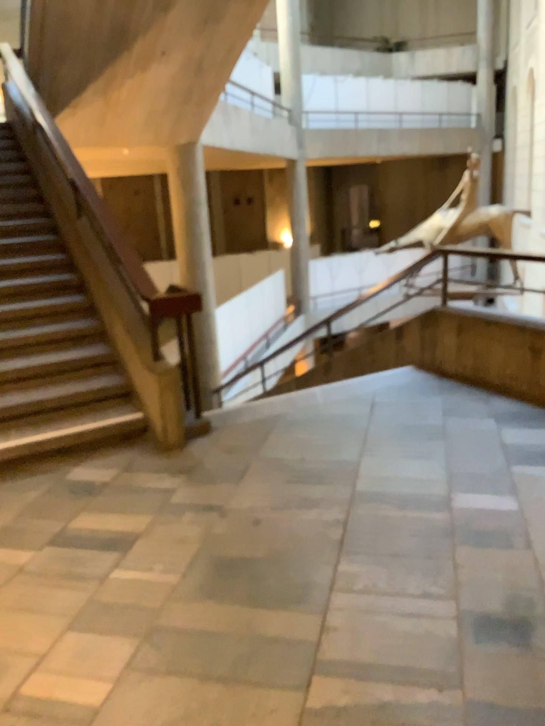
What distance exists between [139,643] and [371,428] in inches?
84.1

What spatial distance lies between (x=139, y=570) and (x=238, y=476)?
90 cm

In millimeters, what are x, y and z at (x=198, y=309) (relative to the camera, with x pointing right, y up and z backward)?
(-440, 279, -3729)

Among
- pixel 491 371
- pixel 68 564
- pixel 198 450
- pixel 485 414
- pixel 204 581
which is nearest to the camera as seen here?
pixel 204 581

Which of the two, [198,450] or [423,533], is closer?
[423,533]

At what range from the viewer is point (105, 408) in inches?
159

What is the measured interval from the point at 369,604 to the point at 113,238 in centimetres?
290

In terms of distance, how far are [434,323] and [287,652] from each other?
331 cm

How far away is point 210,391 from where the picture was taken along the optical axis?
13.4 ft

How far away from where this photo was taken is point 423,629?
2098mm

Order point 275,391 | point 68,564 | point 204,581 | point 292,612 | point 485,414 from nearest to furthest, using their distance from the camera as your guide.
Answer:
point 292,612, point 204,581, point 68,564, point 485,414, point 275,391

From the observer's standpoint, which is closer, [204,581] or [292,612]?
[292,612]

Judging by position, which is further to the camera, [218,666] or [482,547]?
[482,547]

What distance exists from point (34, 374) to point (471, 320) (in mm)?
3112

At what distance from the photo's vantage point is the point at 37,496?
10.7 feet

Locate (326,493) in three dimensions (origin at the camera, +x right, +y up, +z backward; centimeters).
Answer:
(28, -69, -307)

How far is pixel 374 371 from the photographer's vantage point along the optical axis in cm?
497

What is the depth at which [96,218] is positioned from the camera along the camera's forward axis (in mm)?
4176

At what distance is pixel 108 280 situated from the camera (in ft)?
13.7

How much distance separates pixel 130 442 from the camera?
12.7 ft

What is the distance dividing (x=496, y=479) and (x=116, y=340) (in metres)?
2.36

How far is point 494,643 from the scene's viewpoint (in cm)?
201

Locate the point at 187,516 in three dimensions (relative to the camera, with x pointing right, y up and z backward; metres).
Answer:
(-0.40, -0.77, -2.95)
